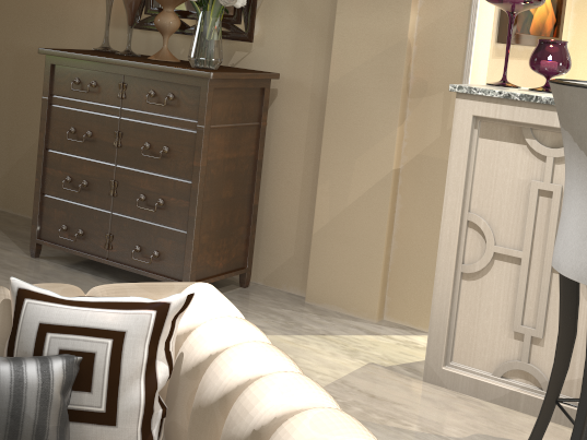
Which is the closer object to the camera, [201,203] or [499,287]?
[499,287]

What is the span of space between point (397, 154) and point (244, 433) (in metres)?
2.19

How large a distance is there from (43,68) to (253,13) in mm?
1167

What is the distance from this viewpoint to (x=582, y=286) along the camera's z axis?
2687 millimetres

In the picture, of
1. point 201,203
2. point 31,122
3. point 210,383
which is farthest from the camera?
point 31,122

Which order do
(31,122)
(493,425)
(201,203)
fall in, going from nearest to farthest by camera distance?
(493,425)
(201,203)
(31,122)

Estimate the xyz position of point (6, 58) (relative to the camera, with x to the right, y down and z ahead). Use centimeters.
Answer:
(-132, -74, 433)

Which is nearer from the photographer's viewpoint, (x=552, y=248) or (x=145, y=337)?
(x=145, y=337)

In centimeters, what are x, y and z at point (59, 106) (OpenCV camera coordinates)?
(-88, -42, 359)

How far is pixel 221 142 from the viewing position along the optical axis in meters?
3.35

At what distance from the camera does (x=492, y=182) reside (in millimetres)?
2776

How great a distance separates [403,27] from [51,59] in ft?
4.35

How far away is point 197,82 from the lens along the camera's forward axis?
10.6 feet

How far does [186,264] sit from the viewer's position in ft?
10.9

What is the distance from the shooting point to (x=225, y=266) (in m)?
3.53

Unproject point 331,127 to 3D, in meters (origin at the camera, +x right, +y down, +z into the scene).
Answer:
(0.14, -0.33, 3.42)

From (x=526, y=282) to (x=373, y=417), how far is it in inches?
22.4

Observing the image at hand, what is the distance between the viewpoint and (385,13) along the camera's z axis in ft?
10.7

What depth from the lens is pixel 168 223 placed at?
337 cm

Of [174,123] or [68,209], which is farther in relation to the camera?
[68,209]

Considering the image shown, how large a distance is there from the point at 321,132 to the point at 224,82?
44 centimetres

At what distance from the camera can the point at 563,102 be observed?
2.04 metres

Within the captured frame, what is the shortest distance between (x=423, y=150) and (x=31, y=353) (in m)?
2.15
